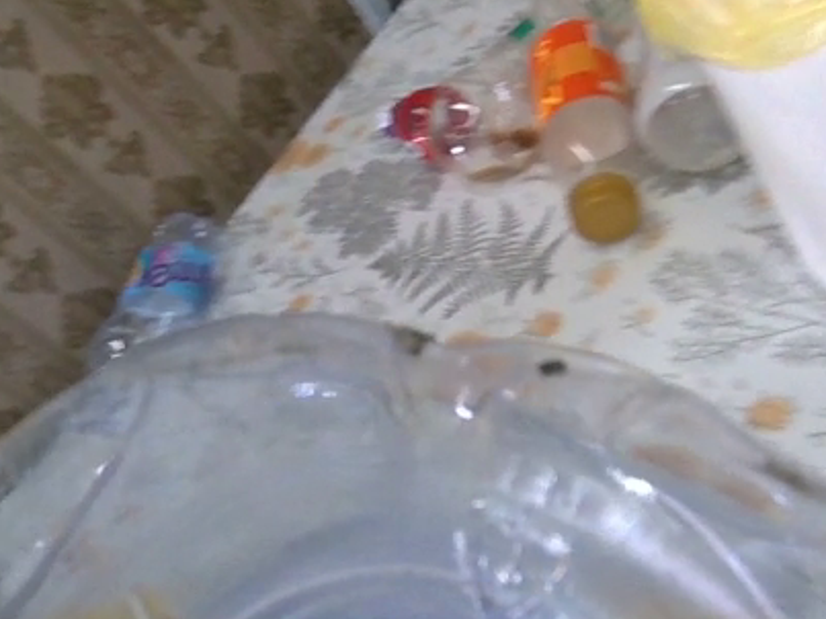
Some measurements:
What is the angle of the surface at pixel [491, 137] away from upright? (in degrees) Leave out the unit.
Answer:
50
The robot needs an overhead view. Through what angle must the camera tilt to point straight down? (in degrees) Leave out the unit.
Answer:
51
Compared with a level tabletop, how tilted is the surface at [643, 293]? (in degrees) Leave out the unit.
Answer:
0
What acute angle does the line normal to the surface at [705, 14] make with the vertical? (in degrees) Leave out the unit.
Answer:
84
